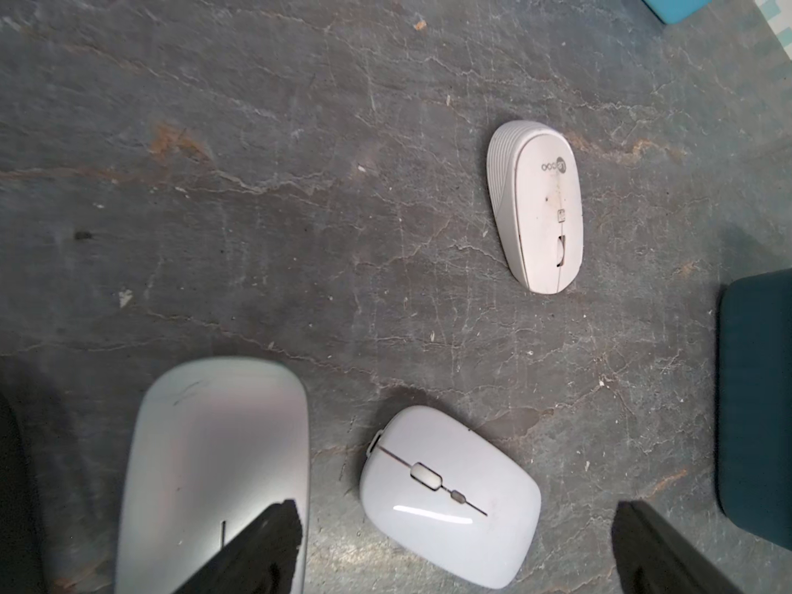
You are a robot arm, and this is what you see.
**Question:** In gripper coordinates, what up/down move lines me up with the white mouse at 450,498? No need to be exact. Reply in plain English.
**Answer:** In gripper coordinates, the vertical correction needed to align with the white mouse at 450,498 is 6 cm down.

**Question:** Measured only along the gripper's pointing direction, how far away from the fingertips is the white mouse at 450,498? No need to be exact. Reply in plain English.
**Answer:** Ignoring sideways offset, the white mouse at 450,498 is ahead of the fingertips along the gripper's axis by 5 cm.

